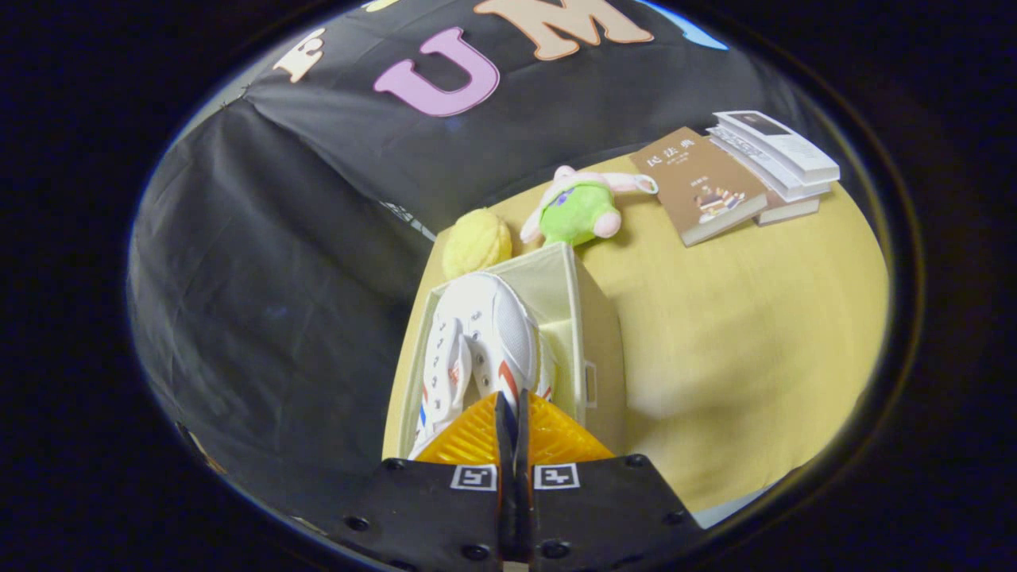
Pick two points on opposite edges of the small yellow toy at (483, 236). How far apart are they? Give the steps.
Physical span ≈ 13.6 cm
Edge pixels: (444, 250), (508, 229)
Span in the image = √((508 − 444)² + (250 − 229)²) = 67 px
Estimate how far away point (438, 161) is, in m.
0.684
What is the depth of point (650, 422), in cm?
25.5
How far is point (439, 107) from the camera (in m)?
0.528
